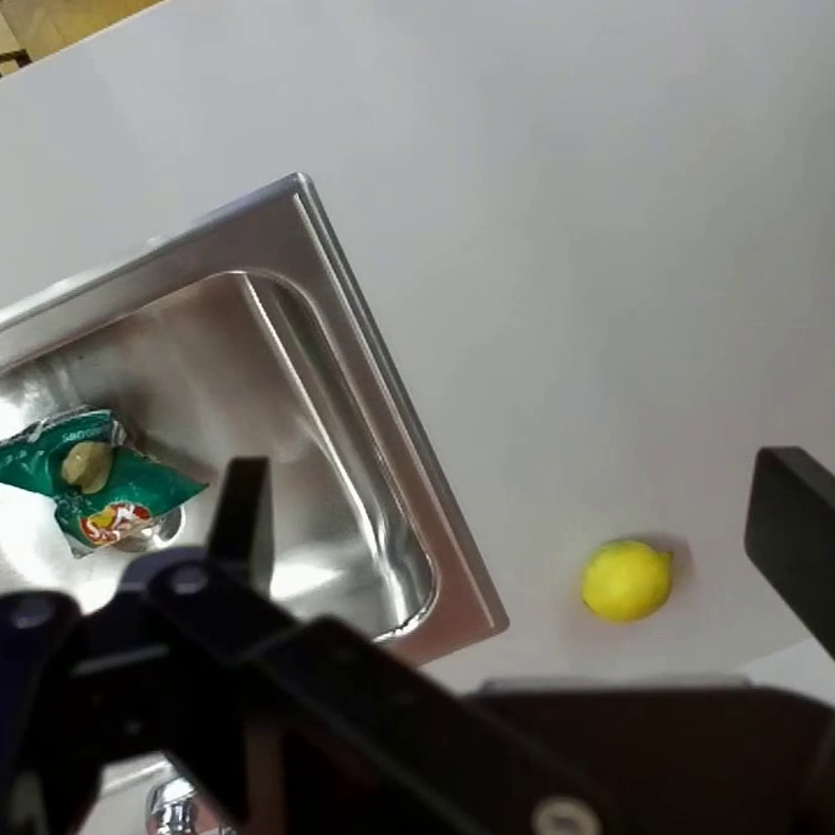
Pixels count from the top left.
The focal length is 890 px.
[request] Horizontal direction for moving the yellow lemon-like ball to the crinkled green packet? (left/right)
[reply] Left
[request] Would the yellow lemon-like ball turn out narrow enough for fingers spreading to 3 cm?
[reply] No
